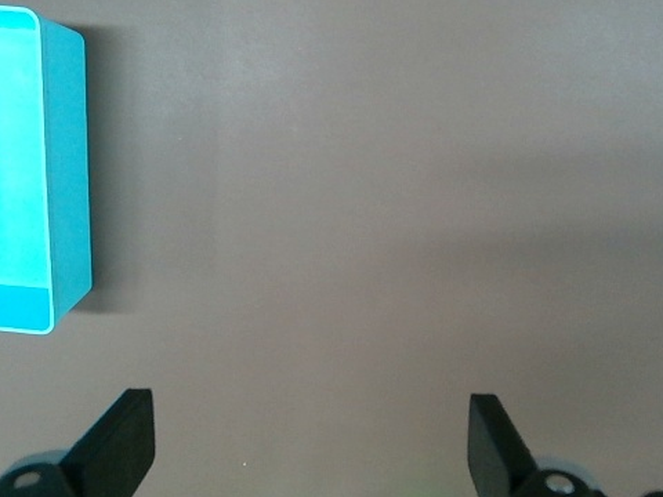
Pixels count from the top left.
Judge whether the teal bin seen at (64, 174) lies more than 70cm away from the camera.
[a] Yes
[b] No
b
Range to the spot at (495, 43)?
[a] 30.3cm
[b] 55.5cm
b
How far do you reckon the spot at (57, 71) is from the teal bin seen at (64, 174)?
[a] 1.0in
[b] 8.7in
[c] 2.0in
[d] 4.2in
d
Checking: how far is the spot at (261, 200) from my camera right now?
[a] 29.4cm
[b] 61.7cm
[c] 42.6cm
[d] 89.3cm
b
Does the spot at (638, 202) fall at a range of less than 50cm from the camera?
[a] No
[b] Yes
a
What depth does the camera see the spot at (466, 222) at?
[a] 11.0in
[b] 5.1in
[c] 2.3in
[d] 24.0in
d
